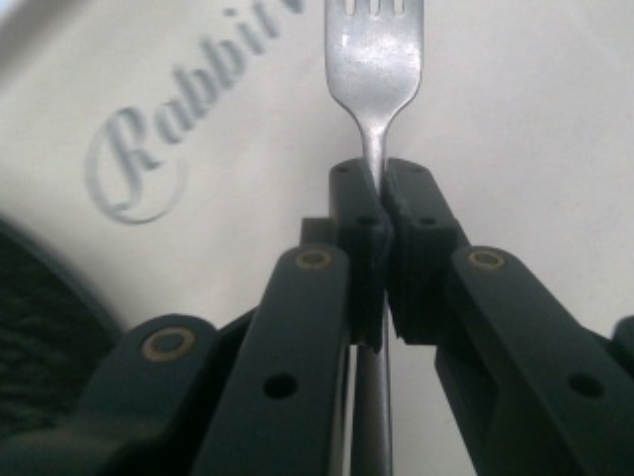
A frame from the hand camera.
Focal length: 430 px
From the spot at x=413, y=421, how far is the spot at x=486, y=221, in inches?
3.0
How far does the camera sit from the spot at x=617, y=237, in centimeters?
16.0
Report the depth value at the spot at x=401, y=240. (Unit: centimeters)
8.6
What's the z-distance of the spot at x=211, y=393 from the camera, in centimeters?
6.2
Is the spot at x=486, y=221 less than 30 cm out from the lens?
yes
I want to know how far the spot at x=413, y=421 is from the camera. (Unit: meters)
0.151
